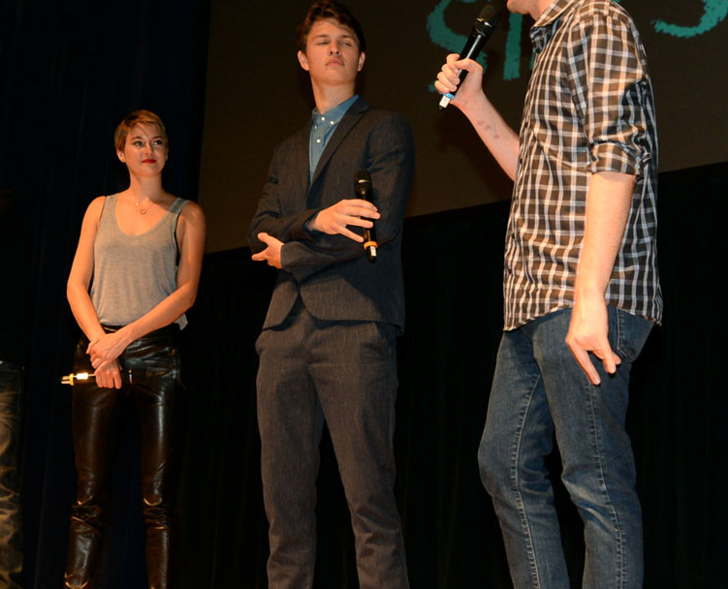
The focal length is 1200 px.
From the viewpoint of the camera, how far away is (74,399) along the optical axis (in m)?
3.20

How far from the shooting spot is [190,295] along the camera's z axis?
10.4 feet

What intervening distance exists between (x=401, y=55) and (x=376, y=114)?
5.05 ft

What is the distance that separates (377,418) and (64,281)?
3.08 meters

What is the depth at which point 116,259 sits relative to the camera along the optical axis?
3.22 metres

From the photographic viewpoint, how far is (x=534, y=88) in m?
2.19

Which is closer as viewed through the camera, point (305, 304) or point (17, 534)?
point (305, 304)

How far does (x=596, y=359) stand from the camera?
2.00m

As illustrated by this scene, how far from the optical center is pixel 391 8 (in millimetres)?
4279

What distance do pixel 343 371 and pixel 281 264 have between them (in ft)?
0.92

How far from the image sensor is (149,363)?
10.2ft

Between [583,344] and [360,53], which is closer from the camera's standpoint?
[583,344]

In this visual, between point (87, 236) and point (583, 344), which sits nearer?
point (583, 344)

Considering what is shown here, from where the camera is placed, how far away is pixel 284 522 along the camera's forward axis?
266 cm

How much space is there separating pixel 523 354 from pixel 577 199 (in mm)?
296

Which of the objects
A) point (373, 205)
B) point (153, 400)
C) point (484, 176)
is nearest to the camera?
point (373, 205)

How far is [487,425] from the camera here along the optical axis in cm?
217

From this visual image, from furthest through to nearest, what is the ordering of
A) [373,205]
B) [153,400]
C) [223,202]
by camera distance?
[223,202] → [153,400] → [373,205]

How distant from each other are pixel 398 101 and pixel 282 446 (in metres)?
1.86

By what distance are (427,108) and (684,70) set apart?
99 centimetres

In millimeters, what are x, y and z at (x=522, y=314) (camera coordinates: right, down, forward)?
(279, 35, 2105)

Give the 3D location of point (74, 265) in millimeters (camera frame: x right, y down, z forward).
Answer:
(-783, -78, 3265)

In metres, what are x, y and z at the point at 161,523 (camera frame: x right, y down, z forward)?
(-0.52, 0.59, 3.12)
